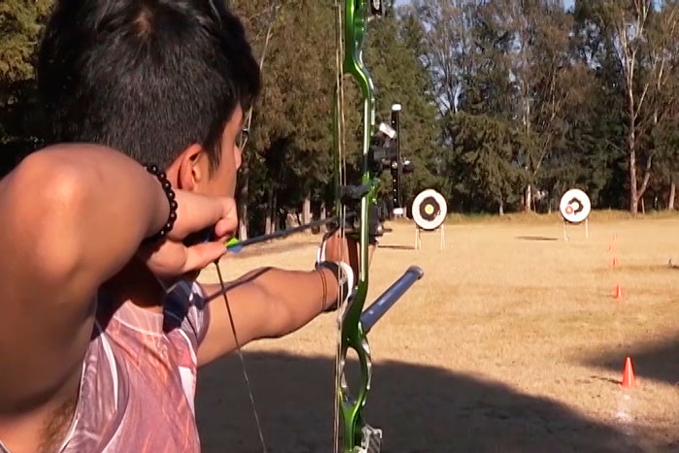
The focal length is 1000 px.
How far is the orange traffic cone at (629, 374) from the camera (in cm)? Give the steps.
Edge pixels: (628, 356), (628, 388)
True span ≈ 15.0 cm
Apparent span = 388 - 356 = 32 px
Distance = focal length · true span / apparent span = 1000 · 15.0 / 32 = 468.8 cm
